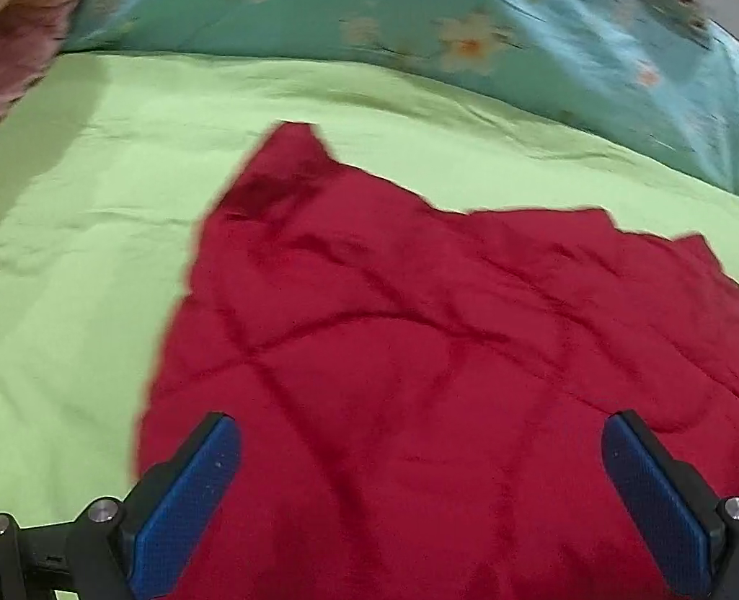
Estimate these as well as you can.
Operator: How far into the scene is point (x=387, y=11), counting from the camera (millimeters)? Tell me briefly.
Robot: The depth is 480 millimeters.
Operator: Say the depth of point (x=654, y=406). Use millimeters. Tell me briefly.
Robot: The camera is 202 millimeters from point (x=654, y=406).
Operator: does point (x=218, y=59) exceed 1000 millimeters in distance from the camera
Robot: no
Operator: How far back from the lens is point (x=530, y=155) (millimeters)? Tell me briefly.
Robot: Roughly 586 millimeters.
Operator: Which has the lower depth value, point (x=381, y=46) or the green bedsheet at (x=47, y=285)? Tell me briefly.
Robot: The green bedsheet at (x=47, y=285) is nearer the lens.
